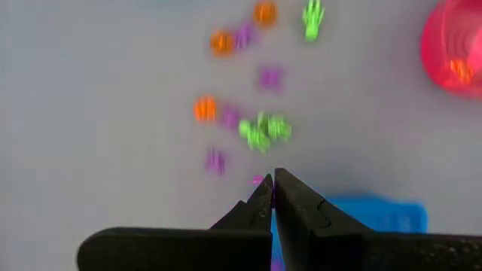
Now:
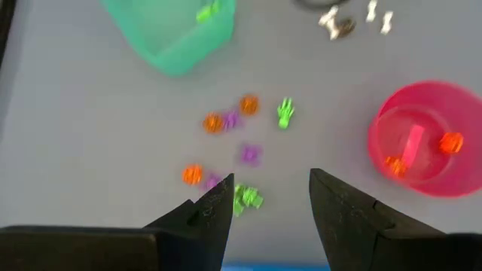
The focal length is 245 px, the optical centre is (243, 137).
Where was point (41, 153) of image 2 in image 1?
[27, 103]
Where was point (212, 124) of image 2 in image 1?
[220, 45]
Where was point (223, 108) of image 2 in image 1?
[232, 21]
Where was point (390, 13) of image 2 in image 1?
out of view
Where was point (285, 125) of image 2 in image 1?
[313, 35]
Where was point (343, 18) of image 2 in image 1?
out of view
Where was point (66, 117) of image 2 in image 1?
[42, 56]
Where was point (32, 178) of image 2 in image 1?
[27, 133]
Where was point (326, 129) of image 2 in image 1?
[367, 35]
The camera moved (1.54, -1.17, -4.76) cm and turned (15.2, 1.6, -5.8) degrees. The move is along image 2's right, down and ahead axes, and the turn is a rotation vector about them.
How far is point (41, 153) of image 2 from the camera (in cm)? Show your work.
In image 1: (27, 103)
Lens distortion: small
Without the rotation = (27, 103) rotated by (-15.2, -1.6, 5.8) degrees = (19, 146)
Parallax in x = 19 - 41 = -22 px
Pixels from centre = 19 - 243 = -224 px
Depth = (focal length × move right - pixels from centre × move ahead) / parallax = (245 × 1.54 - (-224) × (-4.76)) / (-22) = (377.3 - 1066.24) / (-22) = -688.94 / (-22) = 31.3 cm
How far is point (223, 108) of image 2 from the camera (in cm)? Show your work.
In image 1: (232, 21)
Lens distortion: small
Without the rotation = (232, 21) rotated by (-15.2, -1.6, 5.8) degrees = (234, 92)
Parallax in y = 92 - 108 = -16 px
Pixels from centre = 92 - 137 = -45 px
Depth = (focal length × move down - pixels from centre × move ahead) / parallax = (245 × (-1.17) - (-45) × (-4.76)) / (-16) = (-286.65 - 214.2) / (-16) = -500.85 / (-16) = 31.3 cm
